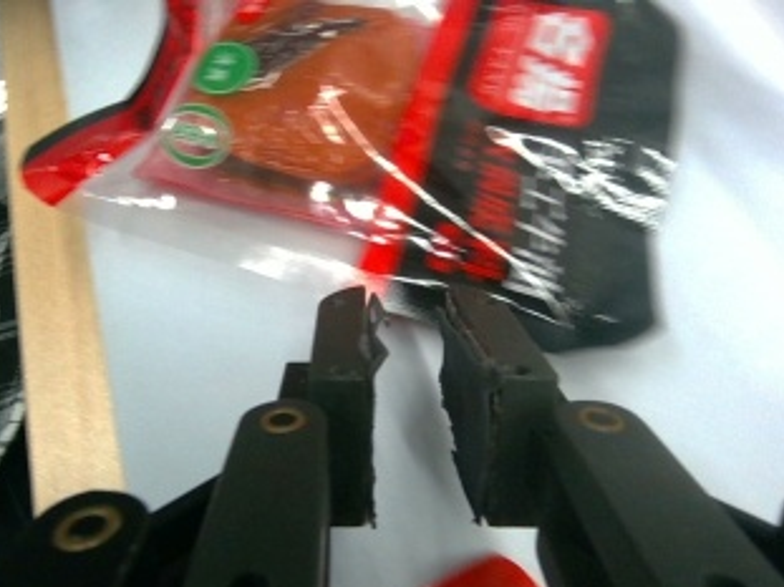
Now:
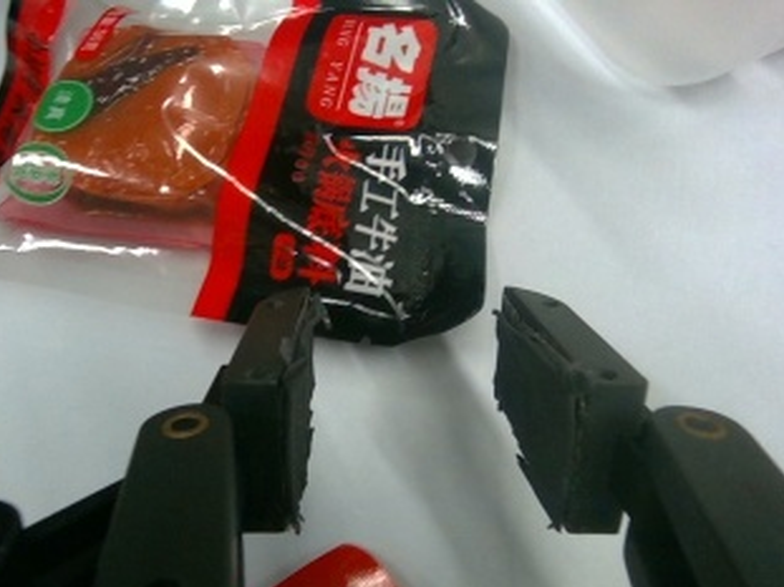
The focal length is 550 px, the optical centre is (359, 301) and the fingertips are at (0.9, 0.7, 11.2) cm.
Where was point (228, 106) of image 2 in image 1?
[391, 84]
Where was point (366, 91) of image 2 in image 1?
[532, 82]
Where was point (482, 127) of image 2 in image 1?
[651, 132]
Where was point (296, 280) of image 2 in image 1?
[453, 273]
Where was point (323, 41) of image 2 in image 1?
[488, 25]
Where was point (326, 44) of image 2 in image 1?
[490, 27]
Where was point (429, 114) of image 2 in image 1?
[596, 113]
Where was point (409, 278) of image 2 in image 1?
[571, 284]
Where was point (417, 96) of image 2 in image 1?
[584, 93]
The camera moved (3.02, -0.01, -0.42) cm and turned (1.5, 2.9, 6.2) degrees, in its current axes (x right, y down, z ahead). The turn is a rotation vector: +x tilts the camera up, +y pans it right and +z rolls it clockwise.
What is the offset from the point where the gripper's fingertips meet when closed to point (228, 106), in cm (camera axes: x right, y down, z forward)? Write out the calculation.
Same point in image 1: (391, 84)
Lens distortion: small
Corrected for the turn = (391, 84) rotated by (-1.5, -2.9, -6.2) degrees = (340, 100)
Parallax in x = 340 - 228 = 112 px
Pixels from centre = 340 - 359 = -19 px
Depth = (focal length * move right - pixels from centre * move ahead) / parallax = (550 * 3.02 - (-19) * (-0.42)) / 112 = (1661 - 7.98) / 112 = 1653.02 / 112 = 14.8 cm
Right of the camera = (x - centre x) * depth / focal length = (228 - 359) * 14.8 / 550 = -3.5 cm
Down from the camera = (y - centre y) * depth / focal length = (106 - 301) * 14.8 / 550 = -5.2 cm
From the fingertips = (right, down, depth) - fingertips = (-3.5, -5.2, 14.8) - (0.9, 0.7, 11.2) = (-4.4, -5.9, 3.6) cm
Between the fingers? no
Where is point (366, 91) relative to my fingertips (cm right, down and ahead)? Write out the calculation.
Same point in image 1: (532, 82)
Lens distortion: small
Corrected for the turn = (532, 82) rotated by (-1.5, -2.9, -6.2) degrees = (477, 86)
Parallax in x = 477 - 366 = 111 px
Pixels from centre = 477 - 359 = 118 px
Depth = (focal length * move right - pixels from centre * move ahead) / parallax = (550 * 3.02 - 118 * (-0.42)) / 111 = (1661 - (-49.56)) / 111 = 1710.56 / 111 = 15.4 cm
Right of the camera = (x - centre x) * depth / focal length = (366 - 359) * 15.4 / 550 = 0.2 cm
Down from the camera = (y - centre y) * depth / focal length = (91 - 301) * 15.4 / 550 = -5.9 cm
From the fingertips = (right, down, depth) - fingertips = (0.2, -5.9, 15.4) - (0.9, 0.7, 11.2) = (-0.7, -6.6, 4.2) cm
Between the fingers? no
